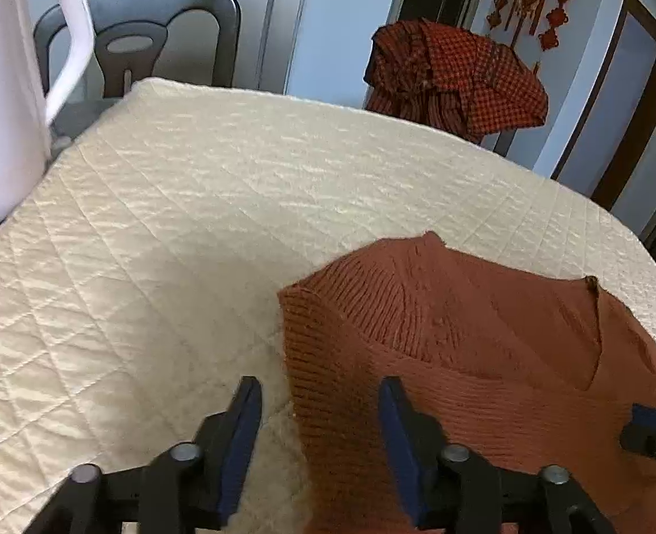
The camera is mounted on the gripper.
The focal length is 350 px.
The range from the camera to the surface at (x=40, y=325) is 13.1 cm.
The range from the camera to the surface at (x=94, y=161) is 24.5 cm.
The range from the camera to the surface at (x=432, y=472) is 6.9 cm.
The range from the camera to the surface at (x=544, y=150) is 194.4 cm.
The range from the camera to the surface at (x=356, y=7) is 139.8 cm.
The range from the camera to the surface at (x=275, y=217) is 23.4 cm.
